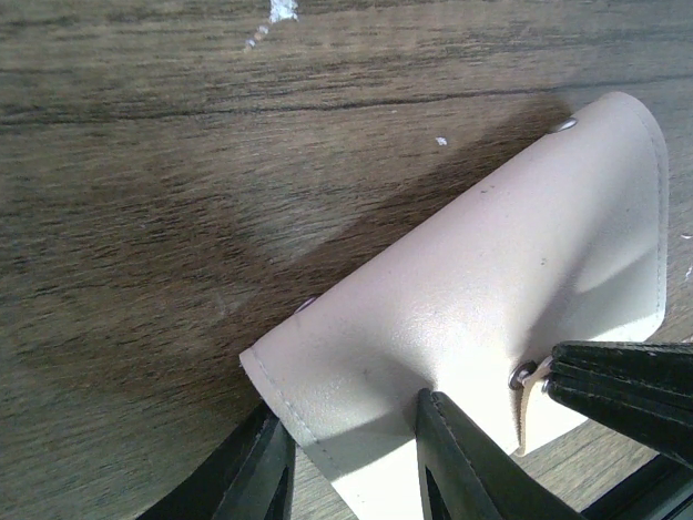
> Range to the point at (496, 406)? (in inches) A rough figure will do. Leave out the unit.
4
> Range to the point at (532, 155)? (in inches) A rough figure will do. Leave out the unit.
4
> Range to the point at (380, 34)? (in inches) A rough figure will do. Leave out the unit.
3
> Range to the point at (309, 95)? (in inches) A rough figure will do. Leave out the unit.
3
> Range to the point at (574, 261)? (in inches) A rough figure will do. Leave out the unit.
4
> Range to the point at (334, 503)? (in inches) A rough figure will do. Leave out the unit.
4
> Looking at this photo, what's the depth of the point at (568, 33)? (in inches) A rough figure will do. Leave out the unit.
4
